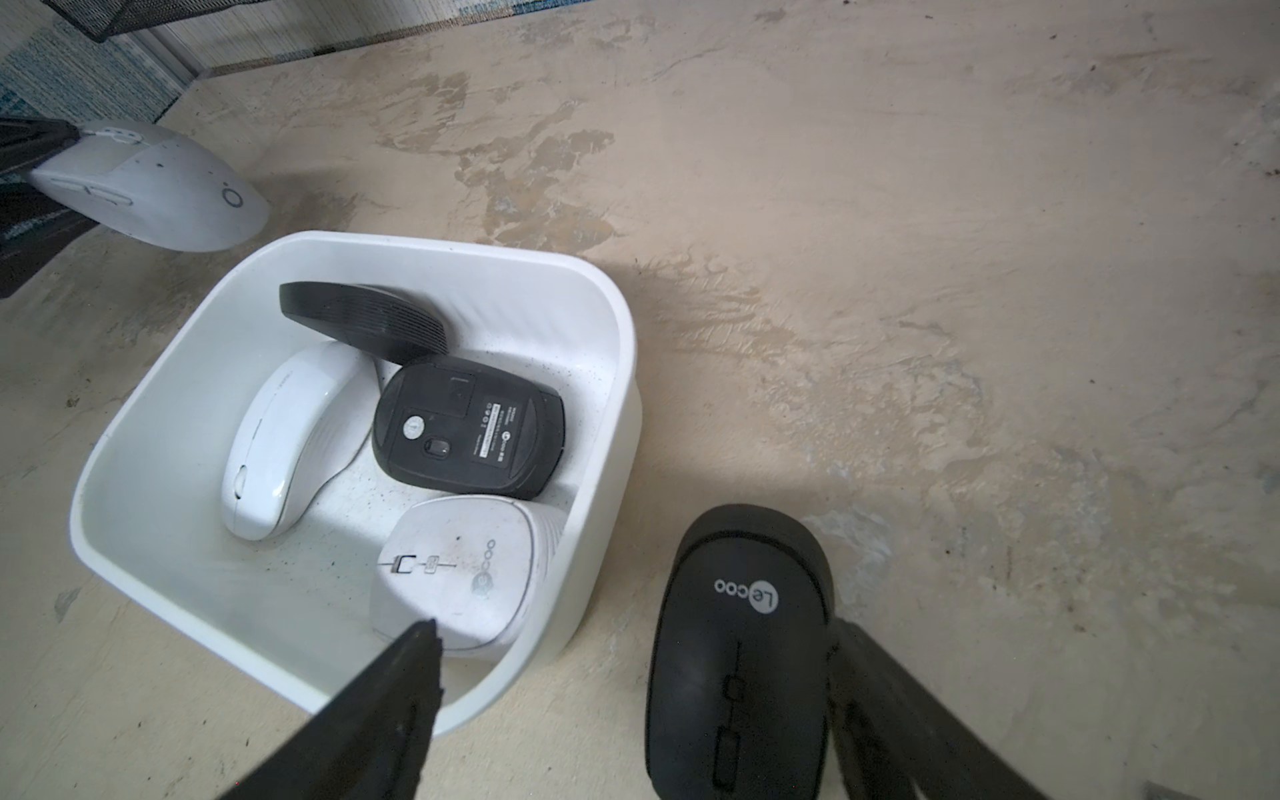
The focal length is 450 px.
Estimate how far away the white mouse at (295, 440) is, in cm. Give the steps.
Physical span ≈ 5.8 cm
Opposite edges: (249, 406), (338, 472)
Span in the image = √((338 − 249)² + (472 − 406)²) = 111 px
Distance = focal length × physical span / span in the image = 450 × 5.8 / 111 = 23.5 cm
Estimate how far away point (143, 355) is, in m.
0.352
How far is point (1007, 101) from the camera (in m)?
0.250
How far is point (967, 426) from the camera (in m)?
0.185
